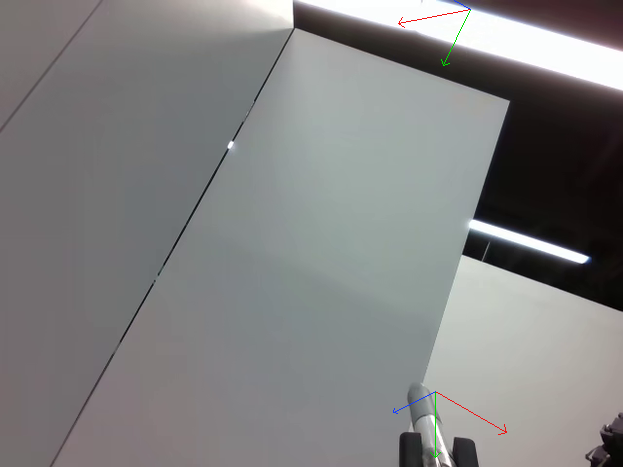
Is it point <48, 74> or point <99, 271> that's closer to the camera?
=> Point <48, 74>
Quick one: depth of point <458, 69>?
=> Approx. 3.06 m
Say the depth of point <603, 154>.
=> Approx. 3.25 m
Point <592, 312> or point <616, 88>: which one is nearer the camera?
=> Point <616, 88>
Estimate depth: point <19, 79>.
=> Approx. 0.47 m
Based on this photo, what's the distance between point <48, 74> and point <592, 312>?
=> Approx. 3.30 m
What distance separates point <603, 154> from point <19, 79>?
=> Approx. 3.35 m
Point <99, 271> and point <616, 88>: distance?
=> Approx. 2.60 m
